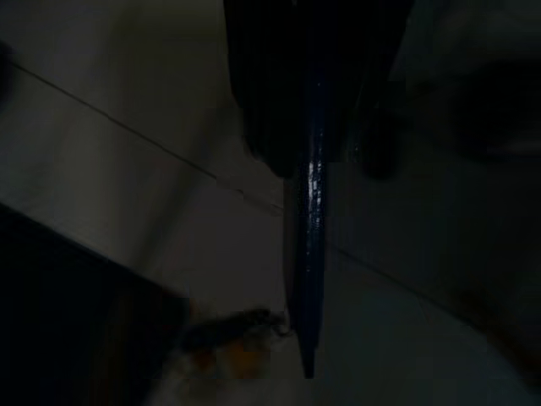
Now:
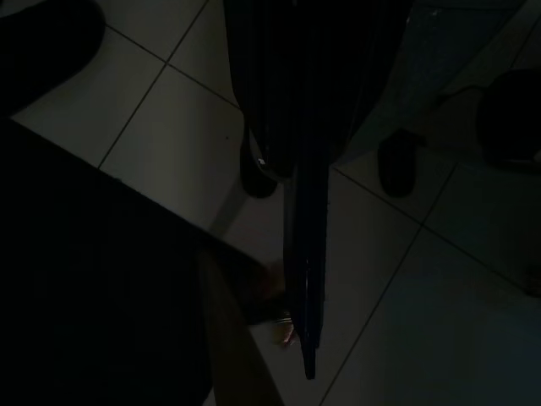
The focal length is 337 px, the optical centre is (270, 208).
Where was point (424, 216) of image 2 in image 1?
[354, 249]
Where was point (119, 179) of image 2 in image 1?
[42, 220]
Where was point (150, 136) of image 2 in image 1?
[70, 177]
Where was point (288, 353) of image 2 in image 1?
[218, 383]
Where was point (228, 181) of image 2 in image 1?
[150, 219]
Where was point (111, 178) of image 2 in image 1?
[34, 220]
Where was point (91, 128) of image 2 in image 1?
[12, 171]
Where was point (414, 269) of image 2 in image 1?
[344, 301]
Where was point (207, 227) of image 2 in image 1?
[131, 265]
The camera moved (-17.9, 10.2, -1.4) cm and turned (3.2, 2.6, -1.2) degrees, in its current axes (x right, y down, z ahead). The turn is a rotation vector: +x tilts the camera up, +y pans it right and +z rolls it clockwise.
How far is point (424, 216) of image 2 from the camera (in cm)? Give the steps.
In image 1: (354, 249)
Lens distortion: small
With the camera's turn undone = (354, 249) rotated by (-3.2, -2.6, 1.2) degrees = (337, 269)
Shift in x = 337 - 424 = -87 px
Pixels from centre = 337 - 270 = 67 px
Depth = (focal length · move right - pixels from centre · move ahead) / shift = (337 · (-17.9) - 67 · (-1.4)) / (-87) = (-6032.3 - (-93.8)) / (-87) = -5938.5 / (-87) = 68.3 cm
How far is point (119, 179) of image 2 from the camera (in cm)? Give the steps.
In image 1: (42, 220)
Lens distortion: small
With the camera's turn undone = (42, 220) rotated by (-3.2, -2.6, 1.2) degrees = (18, 234)
Shift in x = 18 - 119 = -101 px
Pixels from centre = 18 - 270 = -252 px
Depth = (focal length · move right - pixels from centre · move ahead) / shift = (337 · (-17.9) - (-252) · (-1.4)) / (-101) = (-6032.3 - 352.8) / (-101) = -6385.1 / (-101) = 63.2 cm
